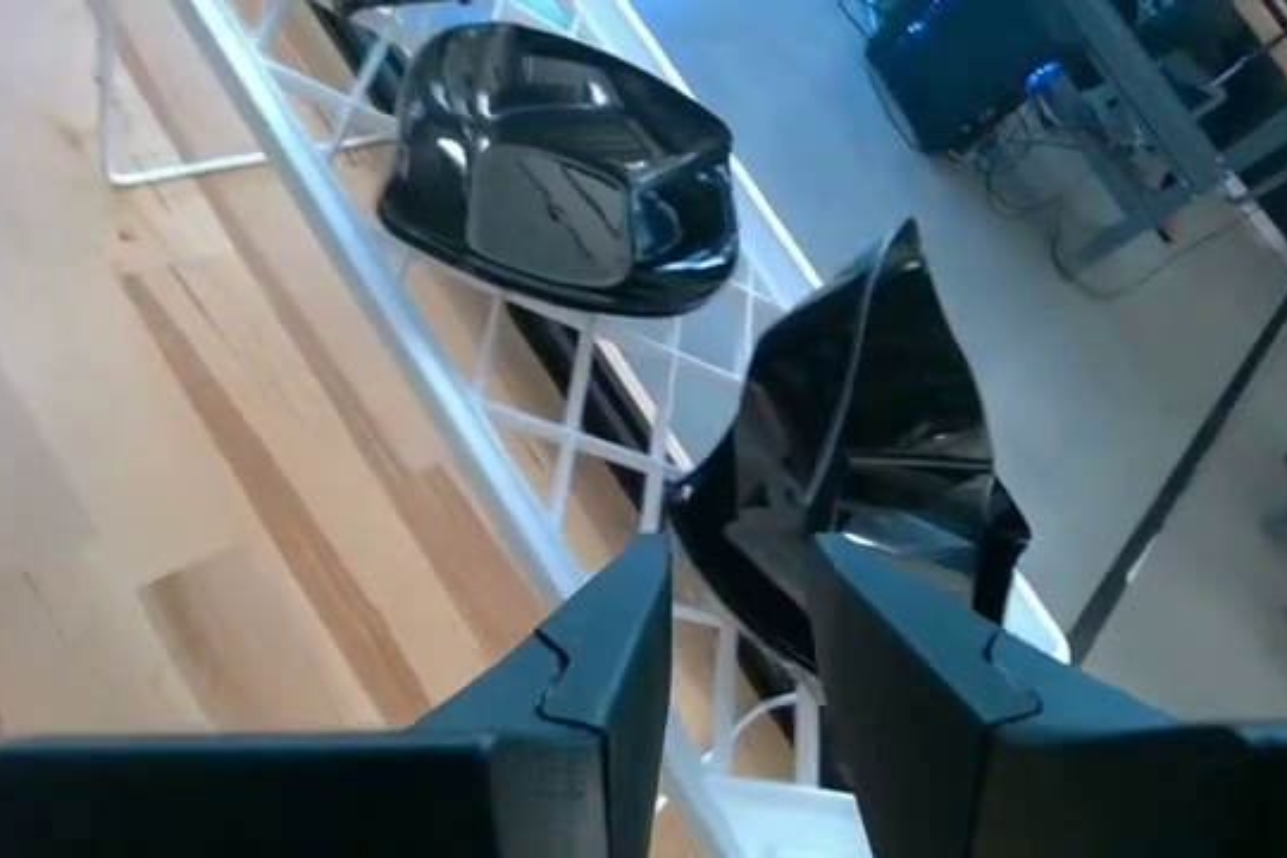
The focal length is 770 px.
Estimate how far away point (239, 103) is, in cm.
17.7
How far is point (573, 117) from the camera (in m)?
0.195
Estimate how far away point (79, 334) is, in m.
0.274
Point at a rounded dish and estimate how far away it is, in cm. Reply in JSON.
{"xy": [556, 177], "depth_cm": 18.6}
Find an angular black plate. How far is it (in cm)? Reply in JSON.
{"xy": [856, 442], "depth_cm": 16.4}
